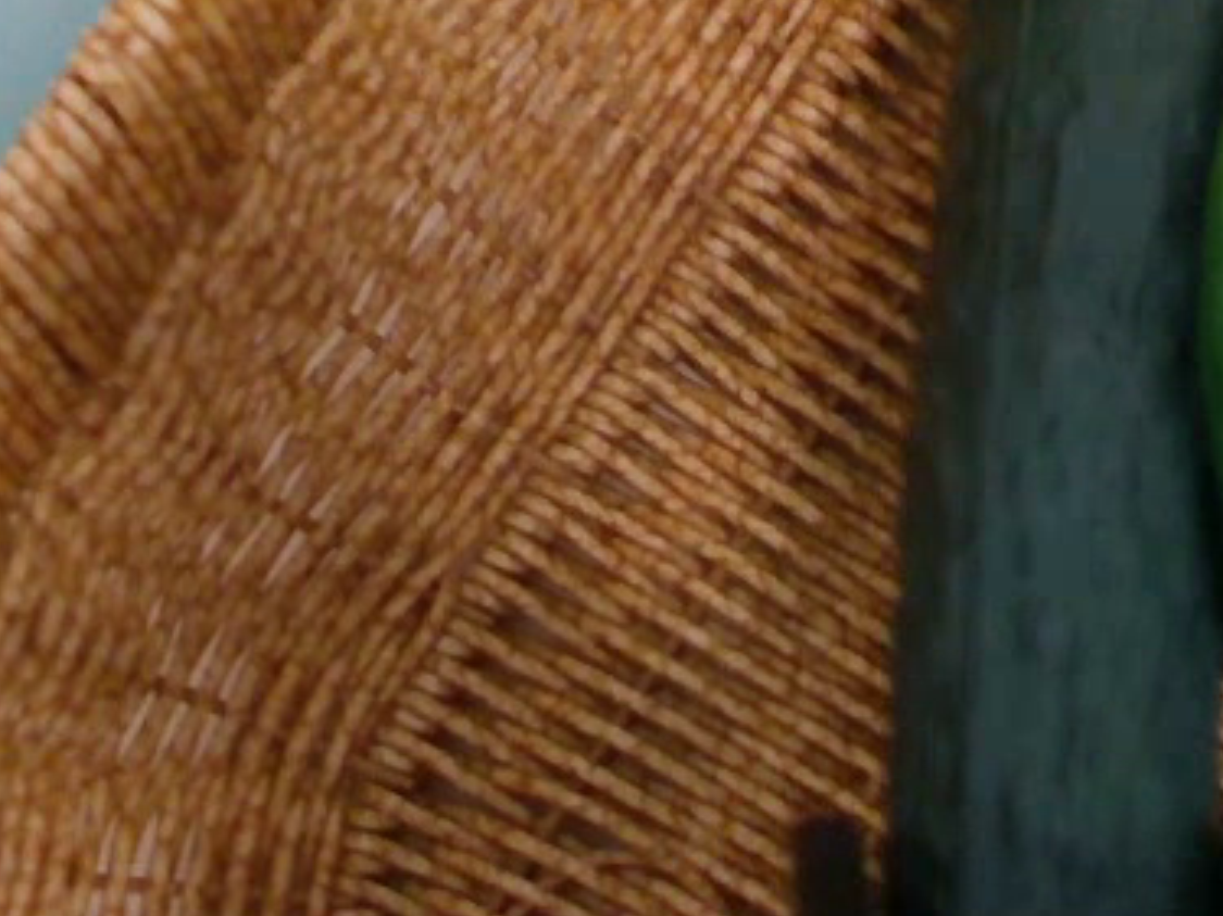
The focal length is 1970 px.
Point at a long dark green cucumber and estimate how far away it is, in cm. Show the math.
Pixel: (1061, 611)
Endpoints: (905, 553), (1218, 572)
Size in pixels = sqrt((1218 - 905)^2 + (572 - 553)^2) = 314 px
Real size: about 3.2 cm
Distance = focal length * real size / size in pixels = 1970 * 3.2 / 314 = 20.1 cm
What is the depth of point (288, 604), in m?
0.248
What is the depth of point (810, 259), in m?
0.260
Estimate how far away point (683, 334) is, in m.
0.258
